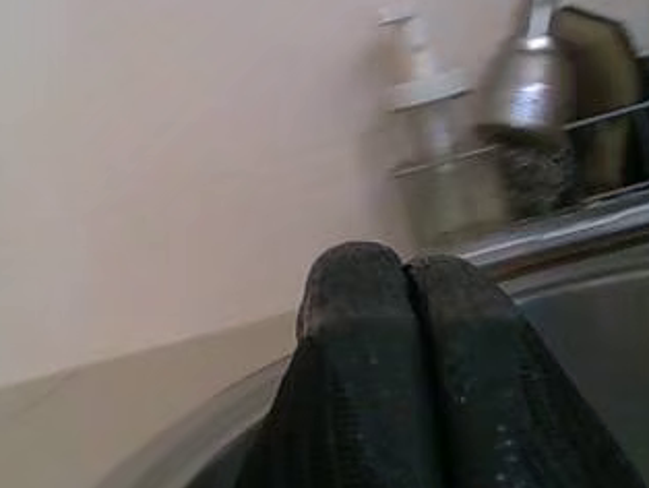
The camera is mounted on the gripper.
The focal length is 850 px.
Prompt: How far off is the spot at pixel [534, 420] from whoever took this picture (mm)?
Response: ~65 millimeters

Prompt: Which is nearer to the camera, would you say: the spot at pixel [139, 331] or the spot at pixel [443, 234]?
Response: the spot at pixel [443, 234]

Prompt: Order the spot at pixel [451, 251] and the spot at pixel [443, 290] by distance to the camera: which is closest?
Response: the spot at pixel [443, 290]

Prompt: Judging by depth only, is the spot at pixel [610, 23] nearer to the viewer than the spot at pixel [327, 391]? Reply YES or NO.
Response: NO

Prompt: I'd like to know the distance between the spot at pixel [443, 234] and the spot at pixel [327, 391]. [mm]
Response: ~513 millimeters

